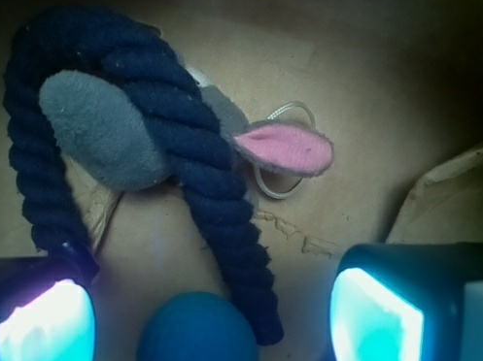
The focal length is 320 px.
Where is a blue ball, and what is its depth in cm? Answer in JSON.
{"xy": [197, 344], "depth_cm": 9.5}
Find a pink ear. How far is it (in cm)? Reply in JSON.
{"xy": [289, 149], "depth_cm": 9.0}
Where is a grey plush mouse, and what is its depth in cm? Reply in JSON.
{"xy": [99, 132], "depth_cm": 7.8}
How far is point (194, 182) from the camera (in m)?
0.08
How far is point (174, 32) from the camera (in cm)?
12.8
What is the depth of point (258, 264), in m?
0.10
